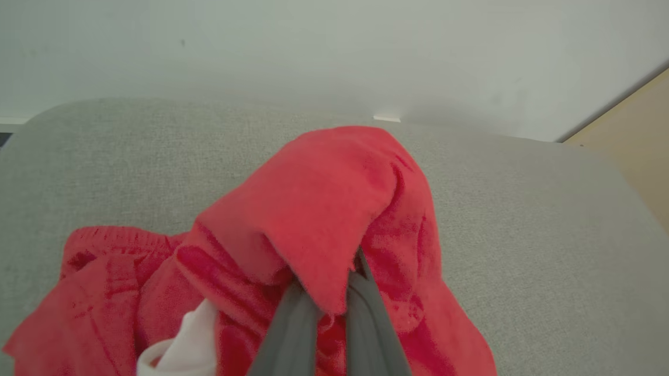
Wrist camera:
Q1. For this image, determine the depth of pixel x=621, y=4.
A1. It's about 18.6 in away.

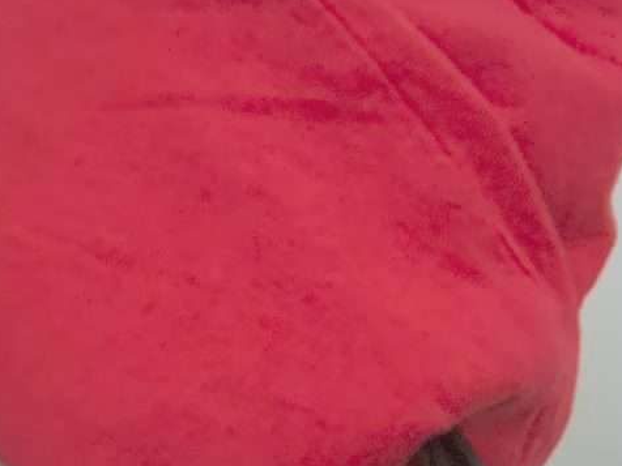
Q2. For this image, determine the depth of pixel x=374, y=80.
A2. It's about 3.7 in away.

